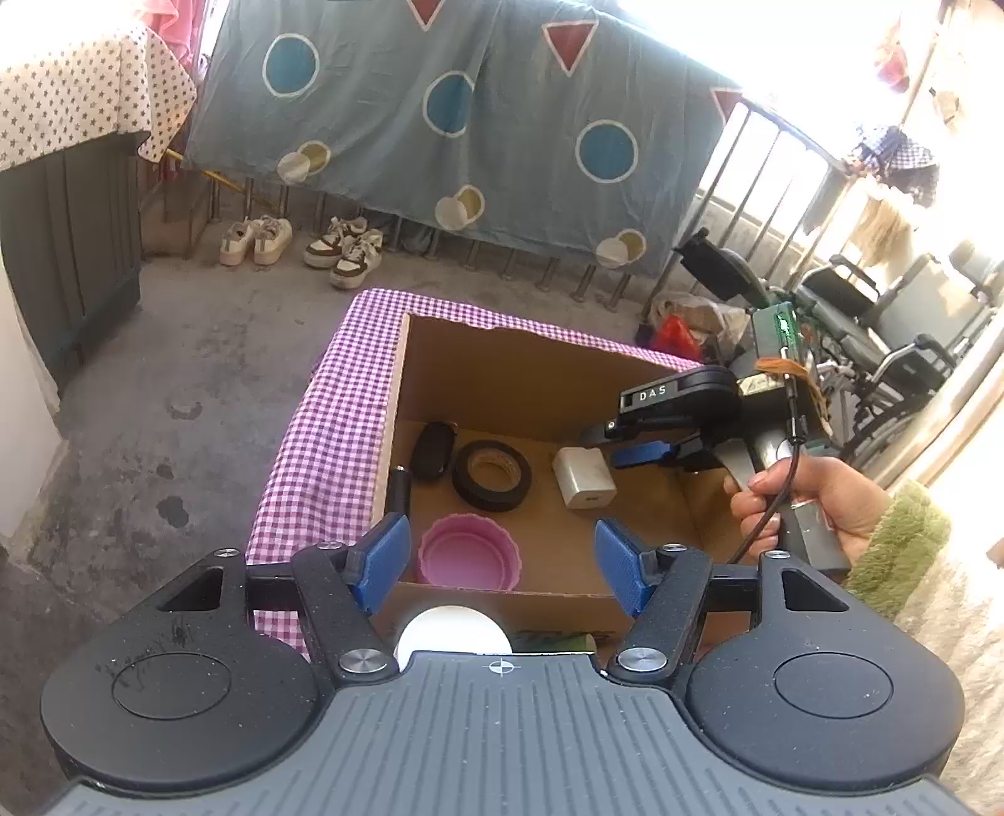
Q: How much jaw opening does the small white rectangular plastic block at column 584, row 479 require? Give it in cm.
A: 4.4 centimeters
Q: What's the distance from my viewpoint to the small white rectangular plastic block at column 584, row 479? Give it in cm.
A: 37.6 centimeters
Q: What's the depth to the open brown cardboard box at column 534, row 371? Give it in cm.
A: 37.6 centimeters
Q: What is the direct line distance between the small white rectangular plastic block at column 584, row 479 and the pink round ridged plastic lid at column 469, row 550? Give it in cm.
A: 11.4 centimeters
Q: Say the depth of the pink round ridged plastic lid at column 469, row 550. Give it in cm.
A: 31.8 centimeters
